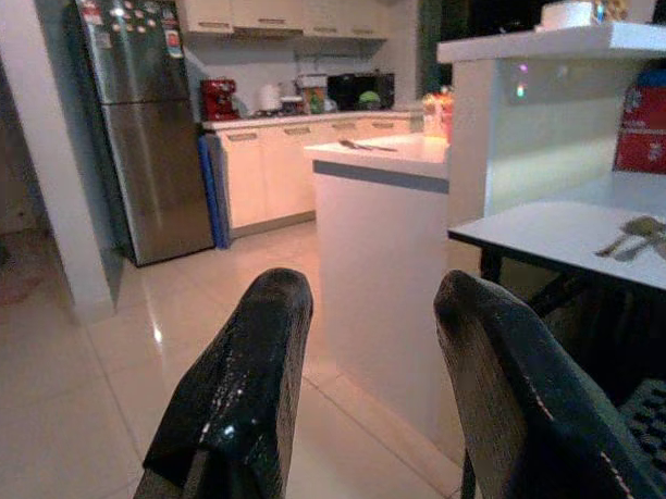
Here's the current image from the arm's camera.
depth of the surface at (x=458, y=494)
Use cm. 100.2 centimeters
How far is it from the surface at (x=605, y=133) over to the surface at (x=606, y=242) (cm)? 53.2 centimeters
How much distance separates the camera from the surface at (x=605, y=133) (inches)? 40.6 inches
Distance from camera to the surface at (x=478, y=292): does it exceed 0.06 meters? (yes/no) yes
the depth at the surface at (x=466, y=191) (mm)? 875 millimeters
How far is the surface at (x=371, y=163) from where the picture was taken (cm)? 107.7 centimeters
